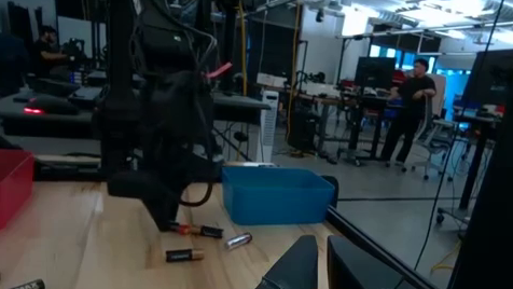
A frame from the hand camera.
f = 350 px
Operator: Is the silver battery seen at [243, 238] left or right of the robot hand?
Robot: left
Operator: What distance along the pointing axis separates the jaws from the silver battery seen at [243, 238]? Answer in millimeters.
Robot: 361
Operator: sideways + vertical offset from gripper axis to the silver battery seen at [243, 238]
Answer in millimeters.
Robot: left: 74, then down: 190
